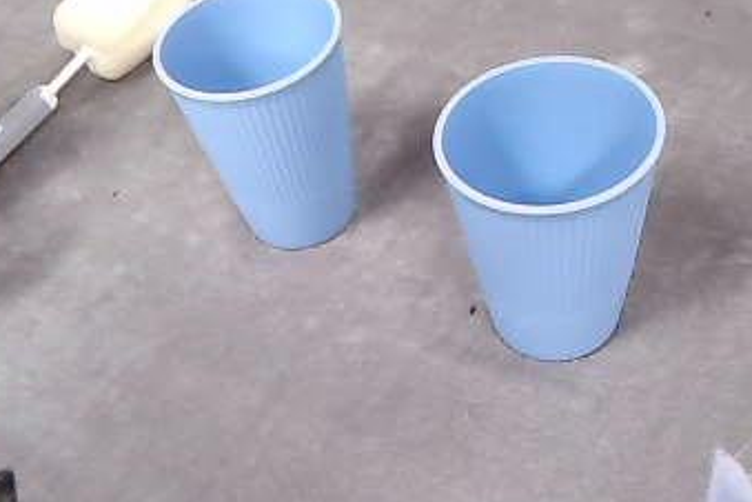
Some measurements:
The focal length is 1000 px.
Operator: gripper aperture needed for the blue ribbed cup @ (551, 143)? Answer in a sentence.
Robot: Edge to edge, the blue ribbed cup @ (551, 143) spans 7cm.
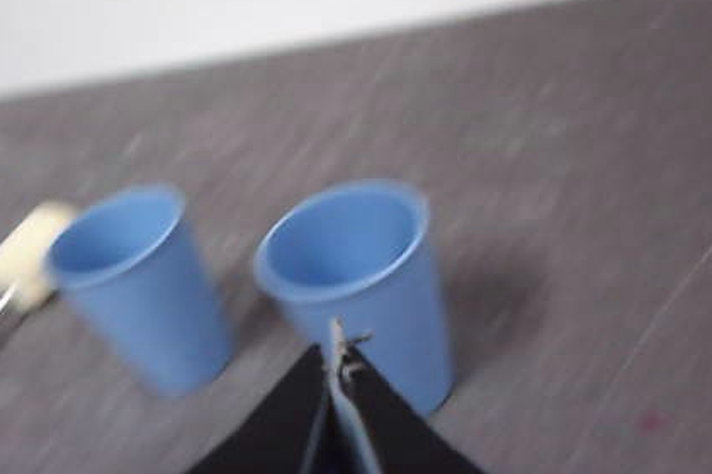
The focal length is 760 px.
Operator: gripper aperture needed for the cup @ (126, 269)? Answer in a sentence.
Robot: Edge to edge, the cup @ (126, 269) spans 7cm.
